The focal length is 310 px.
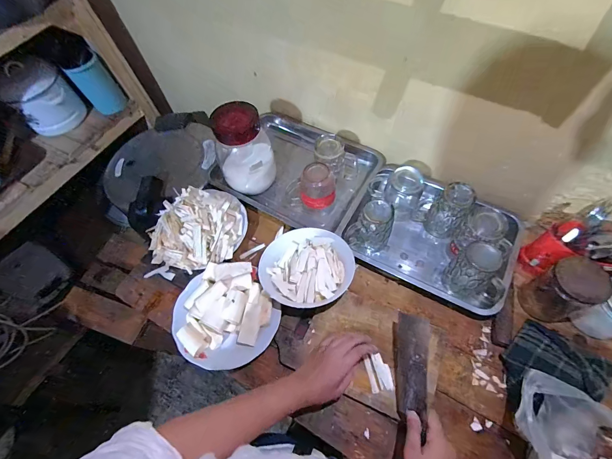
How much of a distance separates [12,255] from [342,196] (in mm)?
1083

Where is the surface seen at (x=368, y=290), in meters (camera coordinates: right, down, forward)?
(0.131, 0.128, 0.644)

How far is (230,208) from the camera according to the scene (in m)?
0.713

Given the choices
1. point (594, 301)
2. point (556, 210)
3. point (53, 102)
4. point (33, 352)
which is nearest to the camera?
point (594, 301)

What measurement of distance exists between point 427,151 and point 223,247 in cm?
50.1

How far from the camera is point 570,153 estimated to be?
1.736ft

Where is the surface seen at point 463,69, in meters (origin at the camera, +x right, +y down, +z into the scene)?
(0.270, -0.274, 0.523)

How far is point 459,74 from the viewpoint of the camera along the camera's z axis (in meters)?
0.535

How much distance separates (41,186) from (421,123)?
111.9 centimetres

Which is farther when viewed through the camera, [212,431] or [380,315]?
[380,315]

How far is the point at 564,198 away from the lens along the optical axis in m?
0.608

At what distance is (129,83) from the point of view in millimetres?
1033

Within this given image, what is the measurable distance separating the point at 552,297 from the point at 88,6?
52.68 inches

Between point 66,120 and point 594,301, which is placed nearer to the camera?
point 594,301

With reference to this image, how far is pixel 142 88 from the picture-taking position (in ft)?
3.517

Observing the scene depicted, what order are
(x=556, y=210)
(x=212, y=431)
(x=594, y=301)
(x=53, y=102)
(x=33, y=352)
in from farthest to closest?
(x=33, y=352) → (x=53, y=102) → (x=556, y=210) → (x=594, y=301) → (x=212, y=431)

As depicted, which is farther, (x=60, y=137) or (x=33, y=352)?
(x=33, y=352)

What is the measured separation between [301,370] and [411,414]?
17.8cm

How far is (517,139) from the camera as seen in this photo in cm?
56.4

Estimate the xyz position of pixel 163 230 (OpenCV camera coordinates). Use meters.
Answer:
(-0.308, 0.002, 0.661)

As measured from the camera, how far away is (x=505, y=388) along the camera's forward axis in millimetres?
540

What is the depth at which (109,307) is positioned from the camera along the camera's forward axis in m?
1.065

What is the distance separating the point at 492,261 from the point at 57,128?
1.314m
